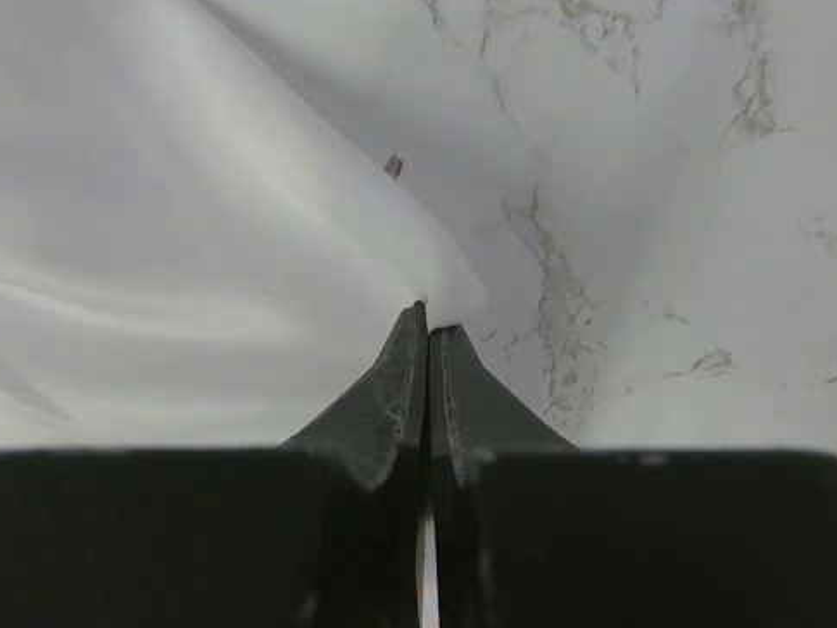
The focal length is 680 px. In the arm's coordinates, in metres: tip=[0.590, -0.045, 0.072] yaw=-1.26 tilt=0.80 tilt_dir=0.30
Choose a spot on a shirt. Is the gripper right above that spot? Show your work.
Shirt: at (114, 214)
Where the gripper would land: (429, 293)
Gap right in the image: about -0.094 m
Gap up in the image: about 0.023 m
Image right, in the arm's axes = (cos(yaw), sin(yaw)) = (cos(-1.26), sin(-1.26)) = (0.306, -0.952)
Image up, in the arm's axes = (-sin(yaw), cos(yaw)) = (0.952, 0.306)
Move = gap right * image right + gap up * image up = -0.094 * (0.306, -0.952) + 0.023 * (0.952, 0.306) = (-0.007, 0.097) m
Goal = tip + move = (0.590, -0.045) + (-0.007, 0.097) = (0.583, 0.052) m
Distance to move = sqrt((-0.007)^2 + 0.097^2) = 0.097 m
Lined up (within 0.02 m)? 0.097 >= 0.02, so no
